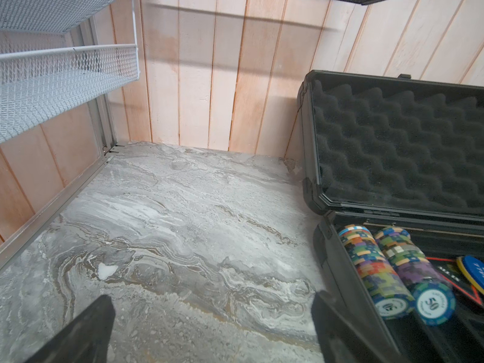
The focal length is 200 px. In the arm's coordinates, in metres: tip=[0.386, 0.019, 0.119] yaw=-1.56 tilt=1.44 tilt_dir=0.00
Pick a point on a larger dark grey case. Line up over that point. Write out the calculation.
Larger dark grey case: at (406, 142)
Spot straight below the gripper: below the image
Offset right in the image ≈ 0.292 m
Offset up in the image ≈ 0.237 m
Image right, in the arm's axes = (cos(yaw), sin(yaw)) = (cos(-1.56), sin(-1.56)) = (0.011, -1.000)
Image up, in the arm's axes = (-sin(yaw), cos(yaw)) = (1.000, 0.011)
Move = offset right × image right + offset up × image up = 0.292 × (0.011, -1.000) + 0.237 × (1.000, 0.011) = (0.240, -0.289) m
Target = tip + move = (0.386, 0.019) + (0.240, -0.289) = (0.626, -0.270) m
Distance to move = √(0.240² + (-0.289)²) = 0.376 m
Lined up already (within 0.02 m)? 0.376 ≥ 0.02, so no
